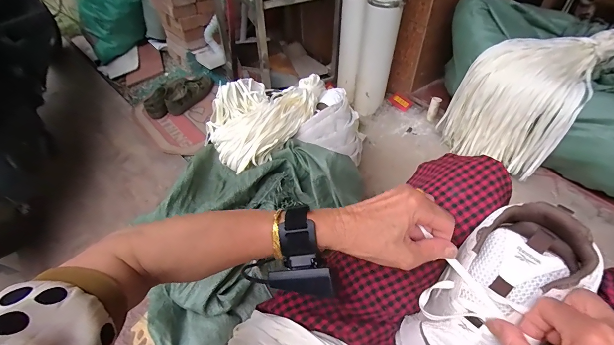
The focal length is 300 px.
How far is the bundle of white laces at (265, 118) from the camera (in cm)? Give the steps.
Endpoints: (211, 115), (314, 114)
Physical size ≈ 27.5 cm
Apparent size = sqrt((314 - 211)^2 + (115 - 114)^2) = 103 px
Depth = focal length * physical size / apparent size = 300 * 27.5 / 103 = 80.1 cm
